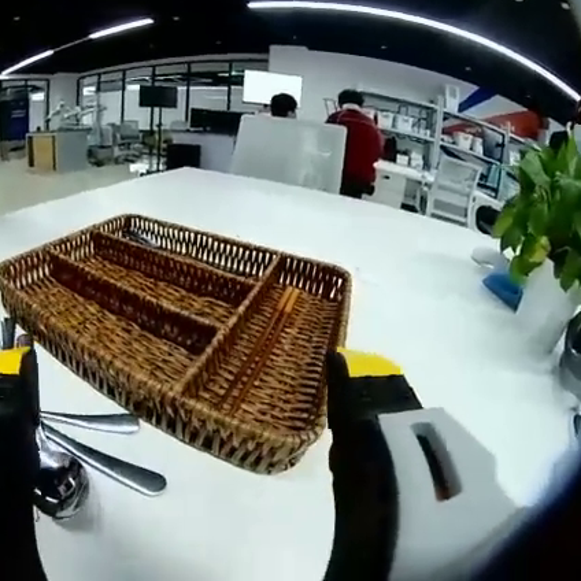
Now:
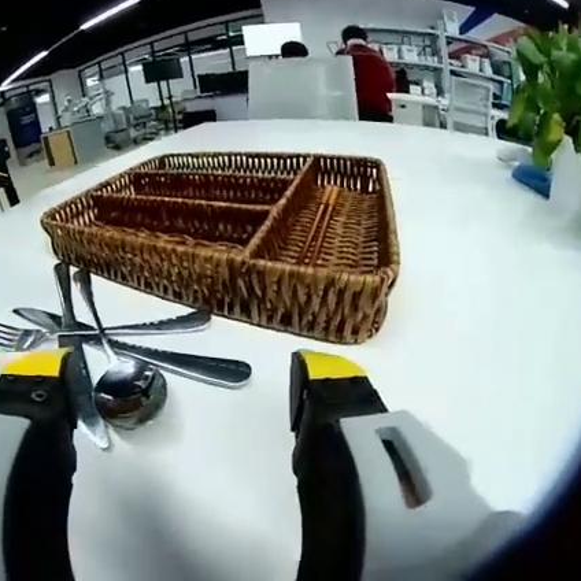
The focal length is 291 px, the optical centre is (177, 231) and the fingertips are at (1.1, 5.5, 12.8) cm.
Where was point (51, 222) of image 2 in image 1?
[2, 279]
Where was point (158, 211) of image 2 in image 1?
[109, 291]
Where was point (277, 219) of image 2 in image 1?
[222, 341]
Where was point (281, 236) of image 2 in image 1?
[225, 351]
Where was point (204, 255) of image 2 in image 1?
[139, 379]
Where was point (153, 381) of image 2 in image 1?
[79, 473]
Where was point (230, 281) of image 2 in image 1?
[160, 405]
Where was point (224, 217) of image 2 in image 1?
[171, 319]
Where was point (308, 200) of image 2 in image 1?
[265, 302]
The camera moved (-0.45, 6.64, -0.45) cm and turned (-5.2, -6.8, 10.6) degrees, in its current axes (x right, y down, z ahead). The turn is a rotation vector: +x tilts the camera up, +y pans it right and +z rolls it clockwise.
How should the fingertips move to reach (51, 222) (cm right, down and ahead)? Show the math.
In image 1: (2, 279)
Lens distortion: too large to triangulate
Depth ≈ 29.3 cm
Right of the camera ≈ -13.6 cm
Down from the camera ≈ -0.9 cm
Offset = (right, down, depth) - fingertips = (-13.6, -0.9, 29.3) - (1.1, 5.5, 12.8) = (-14.7, -6.4, 16.5) cm
Between the fingers? no
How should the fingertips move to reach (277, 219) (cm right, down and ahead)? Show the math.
In image 1: (222, 341)
Lens distortion: too large to triangulate
Depth ≈ 22.3 cm
Right of the camera ≈ 8.0 cm
Down from the camera ≈ -0.9 cm
Offset = (right, down, depth) - fingertips = (8.0, -0.9, 22.3) - (1.1, 5.5, 12.8) = (6.9, -6.4, 9.5) cm
Between the fingers? no
